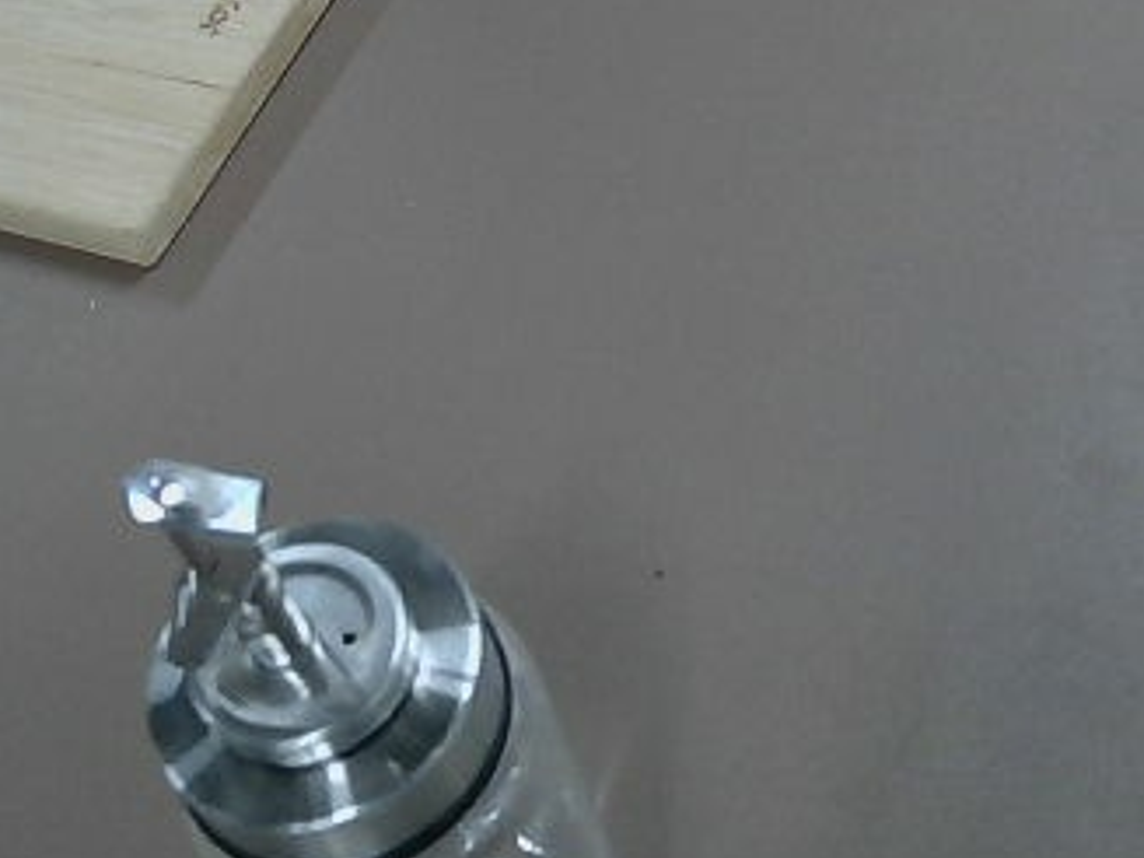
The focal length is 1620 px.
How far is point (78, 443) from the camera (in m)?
0.481
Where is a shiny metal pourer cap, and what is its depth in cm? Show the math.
Position in the image: (327, 688)
Edge pixels: (149, 681), (490, 643)
Apparent span = √((490 - 149)² + (681 - 643)²) = 343 px
True span ≈ 5.0 cm
Depth = focal length × true span / apparent span = 1620 × 5.0 / 343 = 23.6 cm
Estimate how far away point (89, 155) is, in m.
0.525
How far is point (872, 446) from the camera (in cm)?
42.3
